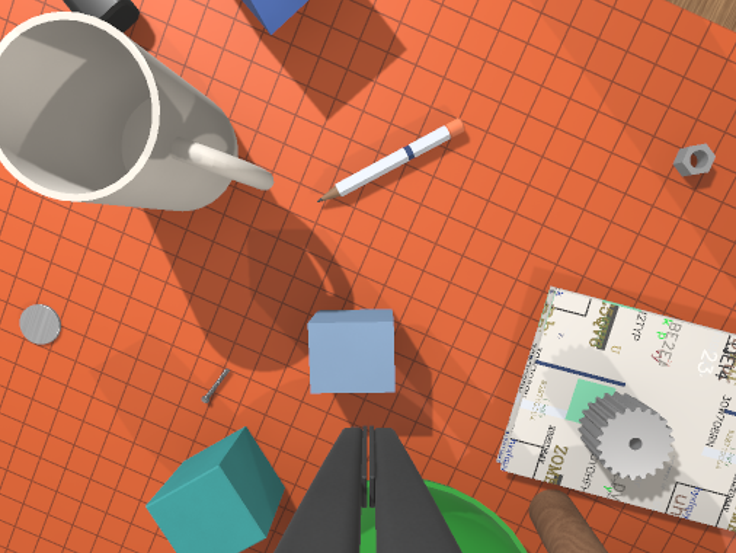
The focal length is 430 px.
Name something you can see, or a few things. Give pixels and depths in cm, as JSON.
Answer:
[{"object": "book", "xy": [652, 373], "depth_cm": 25.8}, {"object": "pencil", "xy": [394, 159], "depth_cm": 25.2}, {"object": "nut", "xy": [701, 160], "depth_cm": 25.1}, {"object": "gear", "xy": [626, 435], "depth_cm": 23.9}, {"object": "block", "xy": [352, 351], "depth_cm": 23.5}, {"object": "cube", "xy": [218, 499], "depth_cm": 23.5}]

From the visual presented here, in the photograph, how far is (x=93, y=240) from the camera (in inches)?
10.68

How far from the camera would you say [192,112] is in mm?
201

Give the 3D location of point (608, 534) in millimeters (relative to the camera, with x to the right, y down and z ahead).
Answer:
(156, 167, 280)

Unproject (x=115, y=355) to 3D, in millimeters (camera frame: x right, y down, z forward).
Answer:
(-162, 51, 279)

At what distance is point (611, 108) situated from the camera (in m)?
0.25

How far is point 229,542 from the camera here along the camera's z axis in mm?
237

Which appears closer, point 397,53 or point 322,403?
point 397,53

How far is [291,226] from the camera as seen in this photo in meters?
0.27

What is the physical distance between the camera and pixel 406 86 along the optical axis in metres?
0.26

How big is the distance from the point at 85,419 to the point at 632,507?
0.36 metres

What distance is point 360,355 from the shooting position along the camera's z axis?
235 millimetres

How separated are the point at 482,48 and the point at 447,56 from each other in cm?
2.0

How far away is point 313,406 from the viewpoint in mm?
278

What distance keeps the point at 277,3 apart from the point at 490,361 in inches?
9.41

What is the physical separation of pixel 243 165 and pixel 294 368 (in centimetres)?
13.7

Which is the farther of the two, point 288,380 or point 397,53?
point 288,380
